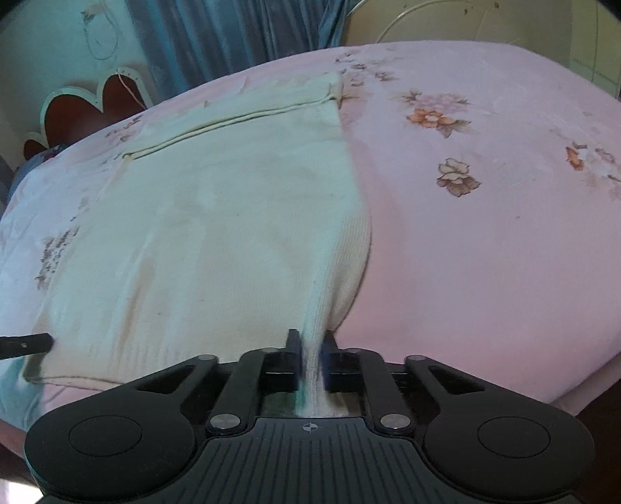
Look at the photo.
What distance is the surface at column 172, row 435 from the camera at? (Unit: millimetres) 48
Which is farther away in this picture, the surface at column 453, row 318 or the surface at column 422, row 472? surface at column 453, row 318
Based on this photo, what's the distance between the surface at column 497, row 258 and the surface at column 172, row 435? (Unit: millimetres) 195
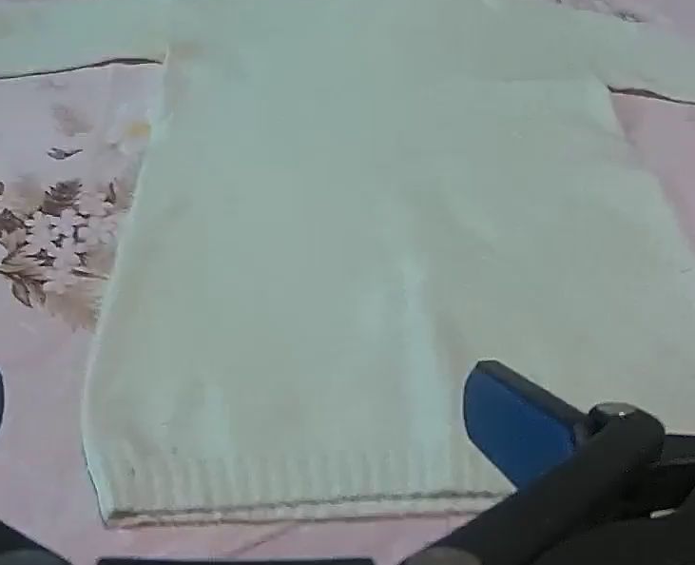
What distance is the surface at column 501, row 197 from the camera at? (Unit: millimetres) 440
Which is farther away in this picture, the surface at column 230, row 537 or the surface at column 187, row 377? surface at column 187, row 377
Based on this photo, what's the distance between the surface at column 230, row 537 and the surface at column 67, row 328? (Unit: millimetres) 142
